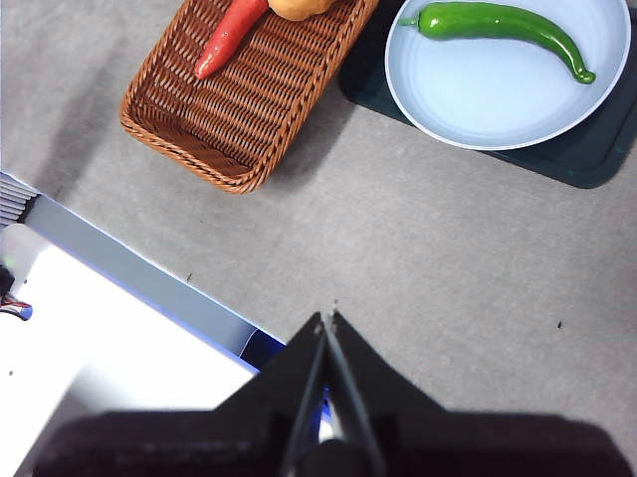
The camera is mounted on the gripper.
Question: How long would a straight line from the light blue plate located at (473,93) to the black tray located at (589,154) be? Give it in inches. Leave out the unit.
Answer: 4.4

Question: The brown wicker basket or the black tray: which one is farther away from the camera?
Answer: brown wicker basket

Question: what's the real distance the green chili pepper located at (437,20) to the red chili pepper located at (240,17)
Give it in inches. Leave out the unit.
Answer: 8.0

